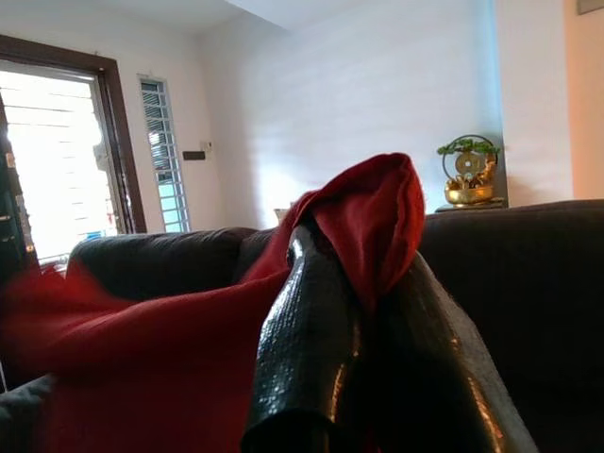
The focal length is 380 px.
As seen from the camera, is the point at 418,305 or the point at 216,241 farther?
the point at 216,241

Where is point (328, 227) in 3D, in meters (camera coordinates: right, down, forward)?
(0.006, 0.001, 0.077)

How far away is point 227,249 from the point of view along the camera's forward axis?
0.814 m

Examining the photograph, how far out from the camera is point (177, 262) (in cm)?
85.0

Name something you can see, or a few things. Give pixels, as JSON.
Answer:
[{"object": "dark sofa", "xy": [528, 255]}, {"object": "gold ornament", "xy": [466, 179]}, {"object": "red pillow", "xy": [170, 348]}, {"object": "window", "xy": [53, 152]}]

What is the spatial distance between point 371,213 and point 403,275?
1.5cm

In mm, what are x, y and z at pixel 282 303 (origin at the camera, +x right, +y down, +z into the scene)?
(-3, 13, 60)

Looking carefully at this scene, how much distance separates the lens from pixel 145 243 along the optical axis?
37.38 inches

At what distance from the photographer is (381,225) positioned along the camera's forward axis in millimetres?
69

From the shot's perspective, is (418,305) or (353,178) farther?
(353,178)

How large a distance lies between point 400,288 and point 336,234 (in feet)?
0.057

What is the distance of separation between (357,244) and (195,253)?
809mm

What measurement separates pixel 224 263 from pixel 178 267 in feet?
0.391

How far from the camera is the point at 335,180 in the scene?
94 mm

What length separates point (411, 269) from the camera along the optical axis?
63mm

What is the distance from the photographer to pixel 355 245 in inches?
2.62

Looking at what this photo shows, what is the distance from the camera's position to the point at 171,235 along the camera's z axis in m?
0.944
